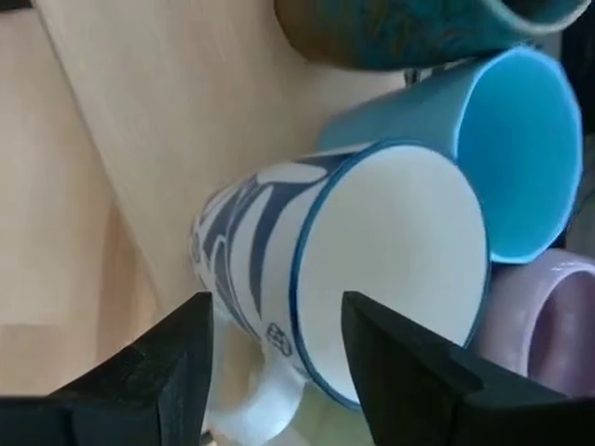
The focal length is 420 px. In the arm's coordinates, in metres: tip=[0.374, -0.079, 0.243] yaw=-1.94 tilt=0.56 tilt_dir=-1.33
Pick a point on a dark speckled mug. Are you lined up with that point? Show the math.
Dark speckled mug: at (362, 34)
Where the gripper would land: (269, 302)
Offset right in the picture ≈ 0.067 m
Offset up in the picture ≈ 0.099 m
Picture right, in the arm's axes = (cos(yaw), sin(yaw)) = (cos(-1.94), sin(-1.94)) = (-0.361, -0.933)
Picture up, in the arm's axes = (-sin(yaw), cos(yaw)) = (0.933, -0.361)
Move = offset right × picture right + offset up × picture up = 0.067 × (-0.361, -0.933) + 0.099 × (0.933, -0.361) = (0.068, -0.098) m
Goal = tip + move = (0.374, -0.079) + (0.068, -0.098) = (0.442, -0.177) m
Length of the move = √(0.068² + (-0.098)²) = 0.119 m
Lined up (within 0.02 m)? 0.119 ≥ 0.02, so no
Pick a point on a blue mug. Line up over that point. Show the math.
Blue mug: at (492, 111)
Where the gripper would land: (269, 302)
Offset right in the picture ≈ 0.136 m
Offset up in the picture ≈ 0.072 m
Picture right, in the arm's axes = (cos(yaw), sin(yaw)) = (cos(-1.94), sin(-1.94)) = (-0.361, -0.933)
Picture up, in the arm's axes = (-sin(yaw), cos(yaw)) = (0.933, -0.361)
Move = offset right × picture right + offset up × picture up = 0.136 × (-0.361, -0.933) + 0.072 × (0.933, -0.361) = (0.018, -0.153) m
Goal = tip + move = (0.374, -0.079) + (0.018, -0.153) = (0.392, -0.232) m
Length of the move = √(0.018² + (-0.153)²) = 0.154 m
Lined up already (within 0.02 m)? 0.154 ≥ 0.02, so no
